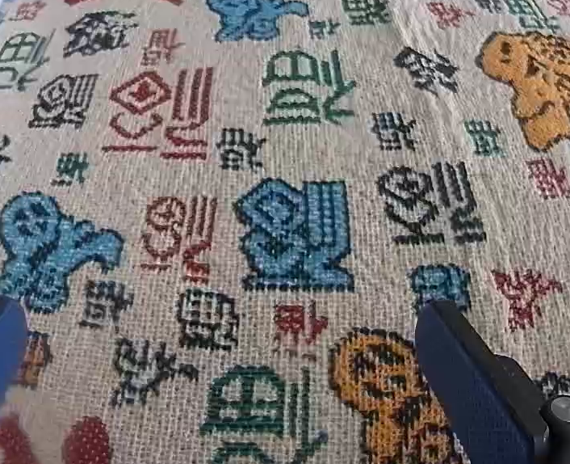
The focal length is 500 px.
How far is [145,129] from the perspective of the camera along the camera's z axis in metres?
0.216

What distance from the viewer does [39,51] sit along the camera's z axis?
253 millimetres

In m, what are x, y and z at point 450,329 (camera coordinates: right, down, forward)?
(0.036, 0.022, 0.105)

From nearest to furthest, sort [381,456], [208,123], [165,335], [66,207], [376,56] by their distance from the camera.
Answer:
[381,456], [165,335], [66,207], [208,123], [376,56]

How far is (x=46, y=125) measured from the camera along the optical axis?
0.219 m

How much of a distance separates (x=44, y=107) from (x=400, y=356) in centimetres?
20.1

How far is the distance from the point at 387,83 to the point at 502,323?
4.92 inches

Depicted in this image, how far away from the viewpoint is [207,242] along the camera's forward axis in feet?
0.607

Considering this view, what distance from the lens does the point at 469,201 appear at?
192mm

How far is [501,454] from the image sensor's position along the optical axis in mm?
77

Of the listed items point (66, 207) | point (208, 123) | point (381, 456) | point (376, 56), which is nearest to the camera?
point (381, 456)

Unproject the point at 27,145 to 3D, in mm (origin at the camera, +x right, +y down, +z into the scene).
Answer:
(-121, -39, 212)

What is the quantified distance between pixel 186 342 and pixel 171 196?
0.204 feet

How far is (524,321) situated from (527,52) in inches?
6.20

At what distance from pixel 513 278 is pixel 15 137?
0.230 metres

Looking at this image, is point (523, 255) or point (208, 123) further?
point (208, 123)

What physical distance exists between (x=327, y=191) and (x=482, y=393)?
121 mm

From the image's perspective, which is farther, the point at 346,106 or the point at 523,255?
the point at 346,106

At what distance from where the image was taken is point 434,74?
23.3 cm

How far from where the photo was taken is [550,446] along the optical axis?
71 mm

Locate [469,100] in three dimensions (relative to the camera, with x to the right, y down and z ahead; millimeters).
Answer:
(90, -60, 222)

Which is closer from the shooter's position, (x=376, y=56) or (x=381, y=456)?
(x=381, y=456)

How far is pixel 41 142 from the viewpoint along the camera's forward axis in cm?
21.3
